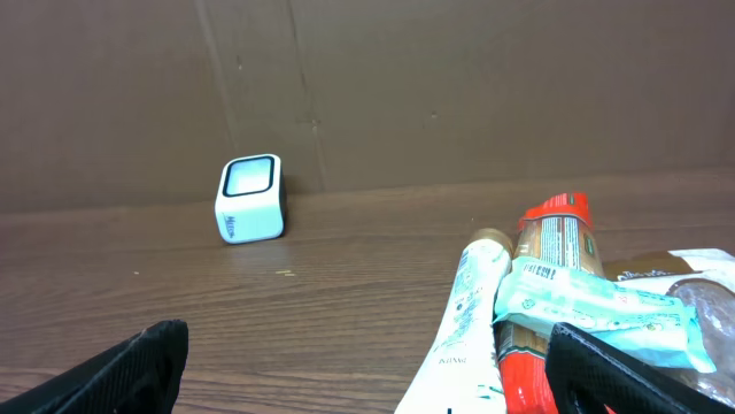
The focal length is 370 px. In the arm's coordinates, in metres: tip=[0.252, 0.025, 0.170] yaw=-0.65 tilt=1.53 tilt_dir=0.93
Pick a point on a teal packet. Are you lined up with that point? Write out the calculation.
Teal packet: at (641, 321)
Going straight down, the gripper lands: below the image
Gap right in the image ≈ 0.165 m
Gap up in the image ≈ 0.112 m
Image right, in the arm's axes = (cos(yaw), sin(yaw)) = (cos(-0.65), sin(-0.65)) = (0.796, -0.605)
Image up, in the arm's axes = (-sin(yaw), cos(yaw)) = (0.605, 0.796)
Move = gap right × image right + gap up × image up = 0.165 × (0.796, -0.605) + 0.112 × (0.605, 0.796) = (0.199, -0.011) m
Goal = tip + move = (0.252, 0.025) + (0.199, -0.011) = (0.451, 0.014) m
Length of the move = √(0.199² + (-0.011)²) = 0.199 m
Lined up (within 0.02 m)? 0.199 ≥ 0.02, so no
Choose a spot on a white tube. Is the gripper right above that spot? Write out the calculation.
White tube: at (455, 386)
Going straight down, the gripper lands: below the image
Gap right in the image ≈ 0.041 m
Gap up in the image ≈ 0.094 m
Image right, in the arm's axes = (cos(yaw), sin(yaw)) = (cos(-0.65), sin(-0.65)) = (0.796, -0.605)
Image up, in the arm's axes = (-sin(yaw), cos(yaw)) = (0.605, 0.796)
Move = gap right × image right + gap up × image up = 0.041 × (0.796, -0.605) + 0.094 × (0.605, 0.796) = (0.090, 0.050) m
Goal = tip + move = (0.252, 0.025) + (0.090, 0.050) = (0.342, 0.075) m
Length of the move = √(0.090² + 0.050²) = 0.103 m
Lined up (within 0.02 m)? 0.103 ≥ 0.02, so no
